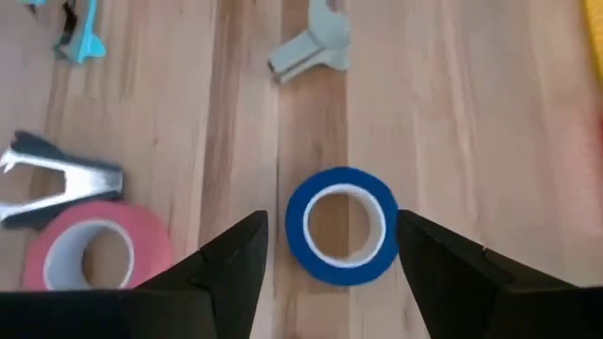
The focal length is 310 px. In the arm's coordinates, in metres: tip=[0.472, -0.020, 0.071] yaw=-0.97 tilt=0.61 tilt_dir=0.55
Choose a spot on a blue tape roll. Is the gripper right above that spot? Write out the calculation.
Blue tape roll: at (344, 269)
Going straight down, the gripper lands at: (321, 232)
Error right in the picture ≈ 0.009 m
Error up in the picture ≈ -0.020 m
Picture right, in the arm's axes = (cos(yaw), sin(yaw)) = (cos(-0.97), sin(-0.97)) = (0.565, -0.825)
Picture up, in the arm's axes = (-sin(yaw), cos(yaw)) = (0.825, 0.565)
Move = error right * picture right + error up * picture up = 0.009 * (0.565, -0.825) + (-0.020) * (0.825, 0.565) = (-0.011, -0.019) m
Target = tip + move = (0.472, -0.020) + (-0.011, -0.019) = (0.461, -0.039) m
Distance to move = sqrt((-0.011)^2 + (-0.019)^2) = 0.022 m
Lined up (within 0.02 m)? 0.022 >= 0.02, so no
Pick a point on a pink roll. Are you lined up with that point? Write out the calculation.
Pink roll: at (94, 254)
Going straight down, the gripper lands at: (321, 232)
Error right in the picture ≈ -0.129 m
Error up in the picture ≈ -0.013 m
Picture right, in the arm's axes = (cos(yaw), sin(yaw)) = (cos(-0.97), sin(-0.97)) = (0.565, -0.825)
Picture up, in the arm's axes = (-sin(yaw), cos(yaw)) = (0.825, 0.565)
Move = error right * picture right + error up * picture up = -0.129 * (0.565, -0.825) + (-0.013) * (0.825, 0.565) = (-0.084, 0.099) m
Target = tip + move = (0.472, -0.020) + (-0.084, 0.099) = (0.388, 0.079) m
Distance to move = sqrt((-0.084)^2 + 0.099^2) = 0.130 m
Lined up (within 0.02 m)? 0.130 >= 0.02, so no
